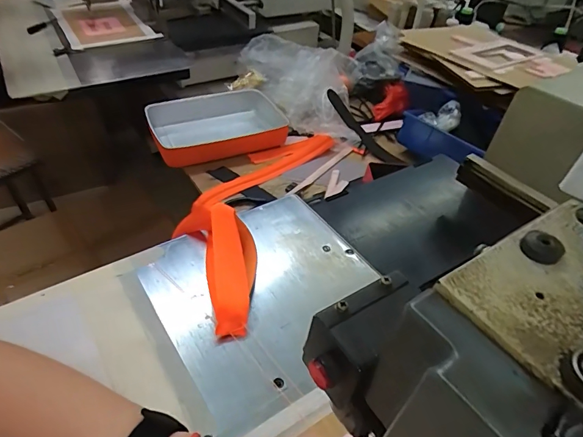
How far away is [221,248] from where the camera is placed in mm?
438

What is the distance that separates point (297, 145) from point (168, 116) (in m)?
0.28

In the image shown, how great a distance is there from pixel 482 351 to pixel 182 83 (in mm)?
1036

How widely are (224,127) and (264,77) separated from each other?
0.19 metres

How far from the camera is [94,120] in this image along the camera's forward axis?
1355 mm

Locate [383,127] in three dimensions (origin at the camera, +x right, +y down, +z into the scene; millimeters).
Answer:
(200, -200, 894)

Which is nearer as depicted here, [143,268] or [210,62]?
[143,268]

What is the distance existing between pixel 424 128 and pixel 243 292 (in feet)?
1.78

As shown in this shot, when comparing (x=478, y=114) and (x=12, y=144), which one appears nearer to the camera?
(x=478, y=114)

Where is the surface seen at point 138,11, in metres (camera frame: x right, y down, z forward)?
(-0.432, -0.584, 1.098)

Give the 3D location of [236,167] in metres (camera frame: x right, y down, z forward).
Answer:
(-0.106, -0.098, 0.754)

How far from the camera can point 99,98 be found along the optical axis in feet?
4.19

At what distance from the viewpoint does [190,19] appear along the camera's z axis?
109.9 centimetres

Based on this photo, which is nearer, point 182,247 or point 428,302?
point 428,302

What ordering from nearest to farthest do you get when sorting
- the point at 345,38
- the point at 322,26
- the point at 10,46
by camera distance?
1. the point at 10,46
2. the point at 345,38
3. the point at 322,26

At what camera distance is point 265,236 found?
502 millimetres

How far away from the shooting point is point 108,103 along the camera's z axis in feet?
4.25

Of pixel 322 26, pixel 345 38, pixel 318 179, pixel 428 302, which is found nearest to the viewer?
pixel 428 302

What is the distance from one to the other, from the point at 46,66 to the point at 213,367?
0.80 m

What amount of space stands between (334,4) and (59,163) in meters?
1.08

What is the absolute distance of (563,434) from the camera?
4.97 inches

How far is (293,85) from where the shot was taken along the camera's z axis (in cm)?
88.2

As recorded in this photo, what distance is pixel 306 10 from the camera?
1.29m
